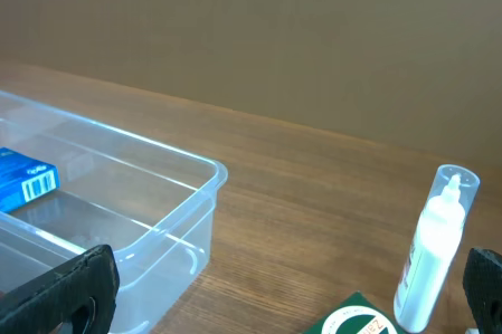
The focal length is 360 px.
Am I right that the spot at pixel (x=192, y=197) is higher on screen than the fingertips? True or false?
True.
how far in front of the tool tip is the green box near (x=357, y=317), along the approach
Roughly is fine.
About 12 centimeters along the axis.
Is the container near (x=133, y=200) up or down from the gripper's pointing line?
You'd move down.
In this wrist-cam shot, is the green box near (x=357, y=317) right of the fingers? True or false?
true
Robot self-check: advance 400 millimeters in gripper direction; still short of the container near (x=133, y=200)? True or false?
false
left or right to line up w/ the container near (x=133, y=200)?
left
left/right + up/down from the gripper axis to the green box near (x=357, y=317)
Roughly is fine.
The gripper should go 4 centimeters right and 17 centimeters down.
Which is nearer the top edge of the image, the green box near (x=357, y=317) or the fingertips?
The fingertips are nearer the top of the image than the green box near (x=357, y=317).
